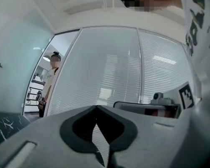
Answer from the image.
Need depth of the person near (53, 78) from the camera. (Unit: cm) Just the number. 79.2
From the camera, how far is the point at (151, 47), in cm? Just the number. 78.3
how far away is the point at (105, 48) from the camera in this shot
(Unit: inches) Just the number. 33.0
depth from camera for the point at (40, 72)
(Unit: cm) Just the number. 126.1
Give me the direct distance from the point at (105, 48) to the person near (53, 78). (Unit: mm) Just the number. 935
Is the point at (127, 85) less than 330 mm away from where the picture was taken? Nope.
